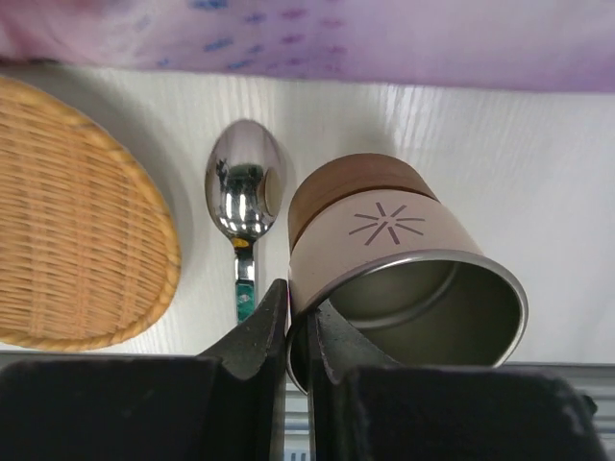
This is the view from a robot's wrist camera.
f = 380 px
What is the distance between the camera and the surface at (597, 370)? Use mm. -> Relative to the camera, the surface at (597, 370) sits at a depth of 306mm.
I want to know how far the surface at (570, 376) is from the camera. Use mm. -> In camera coordinates, the surface at (570, 376) has a depth of 303mm.
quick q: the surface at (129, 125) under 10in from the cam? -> yes
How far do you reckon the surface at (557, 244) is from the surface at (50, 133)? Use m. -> Measured point to point, the surface at (557, 244) and the surface at (50, 133) are 0.294m apart.
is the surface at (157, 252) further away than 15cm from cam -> yes
